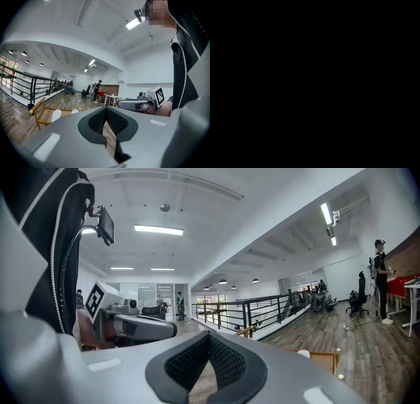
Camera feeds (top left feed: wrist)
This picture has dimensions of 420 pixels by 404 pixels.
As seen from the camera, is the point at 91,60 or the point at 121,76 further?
the point at 91,60

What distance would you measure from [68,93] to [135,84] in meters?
5.451

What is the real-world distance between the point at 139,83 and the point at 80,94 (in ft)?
17.015

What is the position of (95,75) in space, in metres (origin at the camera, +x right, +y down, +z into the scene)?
(-1.307, -0.909, 6.180)

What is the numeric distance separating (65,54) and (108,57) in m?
4.248

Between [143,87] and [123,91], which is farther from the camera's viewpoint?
[123,91]

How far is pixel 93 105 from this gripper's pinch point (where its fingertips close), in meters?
2.900

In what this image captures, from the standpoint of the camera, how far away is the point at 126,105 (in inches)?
5.86

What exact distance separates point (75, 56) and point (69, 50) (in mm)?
2898

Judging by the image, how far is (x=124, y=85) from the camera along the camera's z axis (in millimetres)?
2498

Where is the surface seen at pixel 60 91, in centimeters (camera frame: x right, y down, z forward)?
(-415.1, 85.6, 353.9)

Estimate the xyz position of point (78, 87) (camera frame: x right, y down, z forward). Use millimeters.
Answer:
(-3356, 575, 5523)

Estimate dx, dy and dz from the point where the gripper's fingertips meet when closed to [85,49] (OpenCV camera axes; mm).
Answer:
(-711, -1201, 1364)

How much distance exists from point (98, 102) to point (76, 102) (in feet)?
4.889

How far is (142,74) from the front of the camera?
1.785 metres

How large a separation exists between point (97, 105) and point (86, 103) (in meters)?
0.657

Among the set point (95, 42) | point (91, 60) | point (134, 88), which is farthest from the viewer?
point (91, 60)

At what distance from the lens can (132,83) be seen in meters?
2.142

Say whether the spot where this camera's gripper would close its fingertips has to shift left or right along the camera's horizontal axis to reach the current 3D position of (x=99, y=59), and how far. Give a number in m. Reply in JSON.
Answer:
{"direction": "left", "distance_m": 0.234}

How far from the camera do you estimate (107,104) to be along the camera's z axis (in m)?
3.095

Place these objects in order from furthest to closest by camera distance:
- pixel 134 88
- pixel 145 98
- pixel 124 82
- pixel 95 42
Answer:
pixel 124 82, pixel 134 88, pixel 95 42, pixel 145 98

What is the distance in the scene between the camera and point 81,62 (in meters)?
4.623

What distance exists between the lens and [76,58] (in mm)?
3941

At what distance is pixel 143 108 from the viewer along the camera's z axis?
5.23 inches

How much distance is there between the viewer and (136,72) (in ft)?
6.619

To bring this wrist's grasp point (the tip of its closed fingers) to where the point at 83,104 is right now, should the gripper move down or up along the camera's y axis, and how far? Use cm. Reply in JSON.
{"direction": "down", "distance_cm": 118.5}

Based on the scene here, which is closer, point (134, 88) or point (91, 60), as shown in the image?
point (134, 88)
